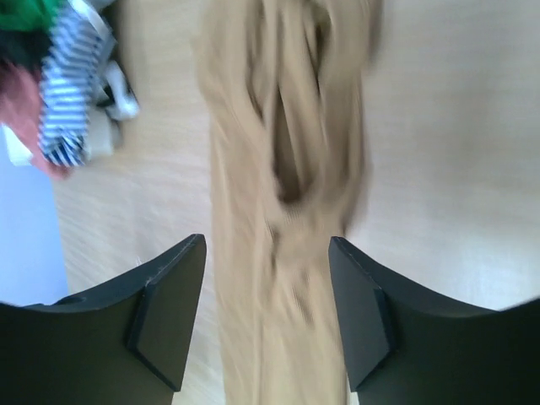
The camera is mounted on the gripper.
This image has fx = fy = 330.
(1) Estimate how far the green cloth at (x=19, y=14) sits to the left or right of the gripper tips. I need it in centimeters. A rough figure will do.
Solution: About 25 cm to the left.
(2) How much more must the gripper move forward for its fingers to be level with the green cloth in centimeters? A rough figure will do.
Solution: 27 cm from the fingertips.
